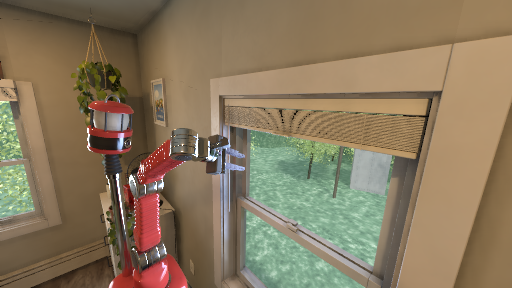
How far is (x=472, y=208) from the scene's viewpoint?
0.35 m

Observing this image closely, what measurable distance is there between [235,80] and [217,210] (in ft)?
2.44

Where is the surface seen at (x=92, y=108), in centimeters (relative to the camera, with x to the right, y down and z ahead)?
(-65.8, -14.3, 74.7)

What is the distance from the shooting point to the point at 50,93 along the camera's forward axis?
1627 millimetres

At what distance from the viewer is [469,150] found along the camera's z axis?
1.138 ft

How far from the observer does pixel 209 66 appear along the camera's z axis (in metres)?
1.00

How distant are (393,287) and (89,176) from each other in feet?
8.24

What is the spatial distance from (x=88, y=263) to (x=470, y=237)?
301.3 centimetres

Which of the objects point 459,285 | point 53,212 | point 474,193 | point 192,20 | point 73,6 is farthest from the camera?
point 53,212

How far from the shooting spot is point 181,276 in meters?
1.00

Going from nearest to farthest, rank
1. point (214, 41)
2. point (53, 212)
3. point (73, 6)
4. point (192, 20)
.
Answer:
point (214, 41), point (192, 20), point (73, 6), point (53, 212)

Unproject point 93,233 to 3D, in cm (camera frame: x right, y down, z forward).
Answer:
(-176.2, 97.1, 201.3)

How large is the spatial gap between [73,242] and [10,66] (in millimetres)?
1686

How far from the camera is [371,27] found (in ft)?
1.48

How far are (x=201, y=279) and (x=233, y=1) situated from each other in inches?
73.04

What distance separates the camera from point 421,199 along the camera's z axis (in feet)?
1.33

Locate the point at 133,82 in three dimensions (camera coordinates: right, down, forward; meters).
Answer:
(-1.334, -0.670, 2.021)

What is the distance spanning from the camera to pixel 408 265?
43.9 cm

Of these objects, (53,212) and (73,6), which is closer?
(73,6)

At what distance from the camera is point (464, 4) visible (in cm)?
34.2

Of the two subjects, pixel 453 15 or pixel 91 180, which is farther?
pixel 91 180

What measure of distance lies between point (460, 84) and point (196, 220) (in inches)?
59.50

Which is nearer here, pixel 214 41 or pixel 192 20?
pixel 214 41
